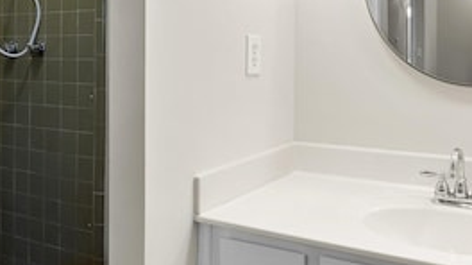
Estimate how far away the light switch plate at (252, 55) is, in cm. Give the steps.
Endpoints: (253, 34), (253, 76)
Physical size ≈ 13.5 cm
Size in pixels = 76 - 34 = 42 px
Focal length ≈ 500 px
Depth = focal length × physical size / size in pixels = 500 × 13.5 / 42 = 160.7 cm
